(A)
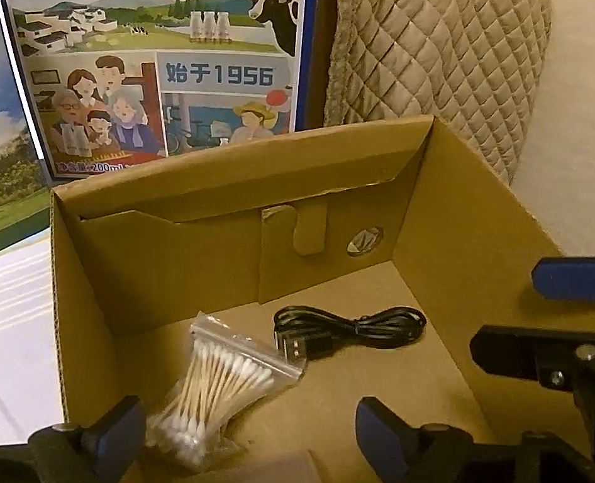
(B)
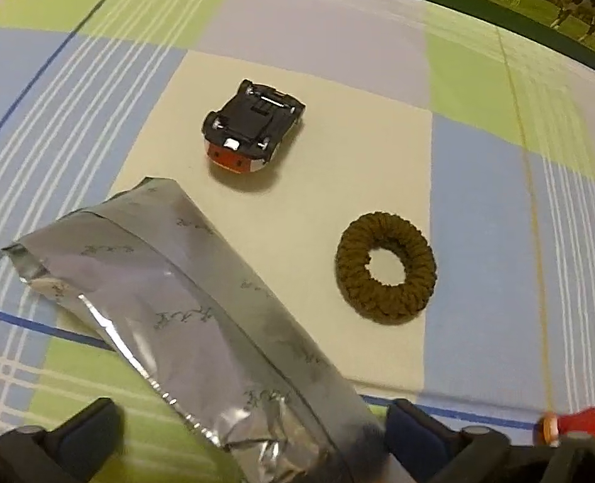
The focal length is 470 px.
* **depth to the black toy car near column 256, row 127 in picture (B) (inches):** 7.8
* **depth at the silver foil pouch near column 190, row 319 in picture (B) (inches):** 4.6
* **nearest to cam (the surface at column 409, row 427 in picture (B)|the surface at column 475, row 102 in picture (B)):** surface at column 409, row 427 in picture (B)
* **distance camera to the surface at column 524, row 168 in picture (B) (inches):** 10.4
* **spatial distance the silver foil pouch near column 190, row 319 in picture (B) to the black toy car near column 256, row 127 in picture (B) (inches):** 4.2
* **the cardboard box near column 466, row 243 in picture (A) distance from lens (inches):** 10.2
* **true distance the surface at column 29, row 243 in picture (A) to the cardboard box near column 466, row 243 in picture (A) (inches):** 12.6
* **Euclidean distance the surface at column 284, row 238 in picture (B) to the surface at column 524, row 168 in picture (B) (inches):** 6.6
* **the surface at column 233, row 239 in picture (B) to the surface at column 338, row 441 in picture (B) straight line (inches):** 3.9
